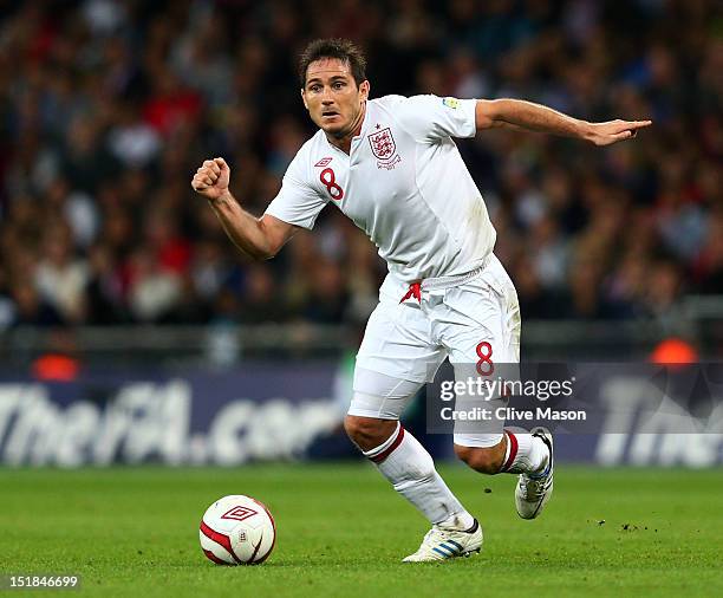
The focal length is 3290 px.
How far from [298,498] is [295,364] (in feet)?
25.4

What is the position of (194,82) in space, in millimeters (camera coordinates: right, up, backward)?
(-2097, 2720, -41250)

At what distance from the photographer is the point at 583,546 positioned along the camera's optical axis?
18.5 metres

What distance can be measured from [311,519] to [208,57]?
18607 millimetres

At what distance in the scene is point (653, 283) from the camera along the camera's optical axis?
32656 millimetres

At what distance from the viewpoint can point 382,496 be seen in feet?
89.7

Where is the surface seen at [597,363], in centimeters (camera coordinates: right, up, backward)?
(233, -64, -3253)

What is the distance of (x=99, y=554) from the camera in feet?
59.1

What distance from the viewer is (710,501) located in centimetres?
2491

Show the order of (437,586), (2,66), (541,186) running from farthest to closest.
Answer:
(2,66) > (541,186) > (437,586)

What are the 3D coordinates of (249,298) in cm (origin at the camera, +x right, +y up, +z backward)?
(-122, 1, -3591)

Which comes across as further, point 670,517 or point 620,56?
point 620,56

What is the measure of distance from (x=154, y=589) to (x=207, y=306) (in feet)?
72.3

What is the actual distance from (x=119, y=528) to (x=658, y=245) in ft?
41.9

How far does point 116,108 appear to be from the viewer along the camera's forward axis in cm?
4097

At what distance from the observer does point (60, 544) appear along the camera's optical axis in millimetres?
19422

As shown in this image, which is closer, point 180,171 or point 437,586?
point 437,586

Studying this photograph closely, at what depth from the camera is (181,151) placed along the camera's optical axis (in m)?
39.0

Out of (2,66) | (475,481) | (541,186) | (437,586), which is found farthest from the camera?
(2,66)

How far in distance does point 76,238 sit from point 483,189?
5393 millimetres

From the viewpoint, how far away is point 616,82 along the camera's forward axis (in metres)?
36.6

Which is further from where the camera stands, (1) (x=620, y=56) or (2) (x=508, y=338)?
(1) (x=620, y=56)

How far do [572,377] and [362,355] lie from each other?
15.4m
